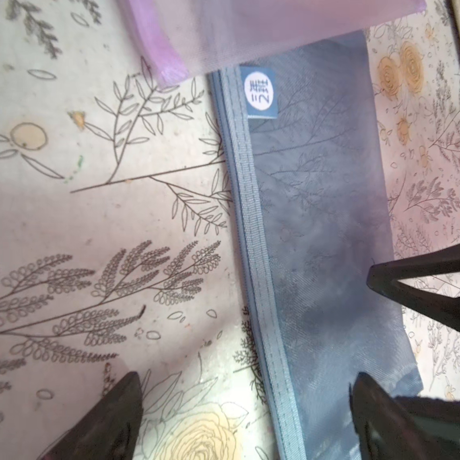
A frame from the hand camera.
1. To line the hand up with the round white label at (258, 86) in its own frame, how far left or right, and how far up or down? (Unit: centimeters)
0.4 right, 8.7 up
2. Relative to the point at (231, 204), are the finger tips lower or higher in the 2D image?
lower
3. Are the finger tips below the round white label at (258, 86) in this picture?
yes
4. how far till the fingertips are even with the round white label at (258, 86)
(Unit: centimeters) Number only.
8.1
